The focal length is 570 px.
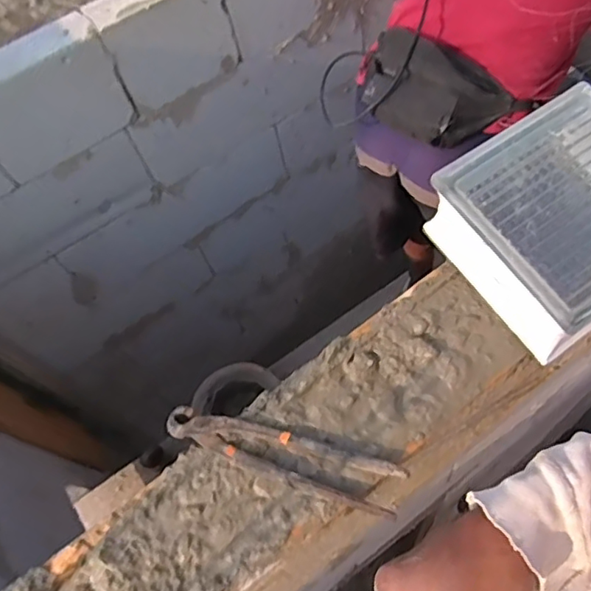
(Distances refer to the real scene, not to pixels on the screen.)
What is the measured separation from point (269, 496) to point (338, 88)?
1.229 m

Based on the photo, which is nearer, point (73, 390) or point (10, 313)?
point (10, 313)

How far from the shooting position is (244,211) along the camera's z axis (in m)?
1.713

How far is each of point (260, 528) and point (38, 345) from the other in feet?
4.064

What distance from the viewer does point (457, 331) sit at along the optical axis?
0.554m

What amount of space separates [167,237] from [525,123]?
117.8 centimetres

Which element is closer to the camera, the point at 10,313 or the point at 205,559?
the point at 205,559

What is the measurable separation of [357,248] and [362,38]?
785 millimetres

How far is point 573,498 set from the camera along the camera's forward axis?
317 mm

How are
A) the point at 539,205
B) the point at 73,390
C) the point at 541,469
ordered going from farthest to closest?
the point at 73,390 > the point at 539,205 > the point at 541,469

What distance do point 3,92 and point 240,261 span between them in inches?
33.42

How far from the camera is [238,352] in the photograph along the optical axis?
210.0cm

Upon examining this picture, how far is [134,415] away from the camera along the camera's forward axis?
2.040 metres

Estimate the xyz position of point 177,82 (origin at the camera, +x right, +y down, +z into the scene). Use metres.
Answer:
(-0.229, -0.427, 1.249)

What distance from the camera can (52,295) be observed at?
1483mm

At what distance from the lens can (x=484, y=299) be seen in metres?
0.557

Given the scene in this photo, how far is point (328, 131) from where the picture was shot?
162.3 centimetres

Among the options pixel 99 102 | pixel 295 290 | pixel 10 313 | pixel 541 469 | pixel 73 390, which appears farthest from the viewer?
pixel 295 290

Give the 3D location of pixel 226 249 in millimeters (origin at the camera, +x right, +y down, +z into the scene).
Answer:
(-195, -129, 1758)

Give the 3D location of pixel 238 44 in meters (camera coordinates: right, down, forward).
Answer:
(-0.110, -0.517, 1.274)

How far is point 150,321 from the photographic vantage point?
1810mm

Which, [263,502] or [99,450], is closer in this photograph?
[263,502]

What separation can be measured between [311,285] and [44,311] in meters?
0.889
